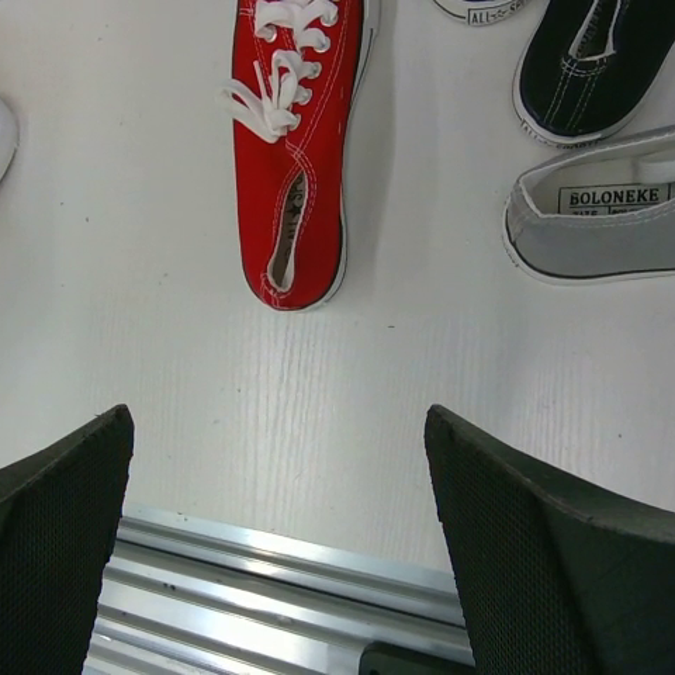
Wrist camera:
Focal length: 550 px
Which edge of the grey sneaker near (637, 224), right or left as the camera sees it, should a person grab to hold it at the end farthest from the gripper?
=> right
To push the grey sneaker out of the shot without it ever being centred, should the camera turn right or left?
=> left
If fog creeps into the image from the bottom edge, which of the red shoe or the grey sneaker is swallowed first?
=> the grey sneaker
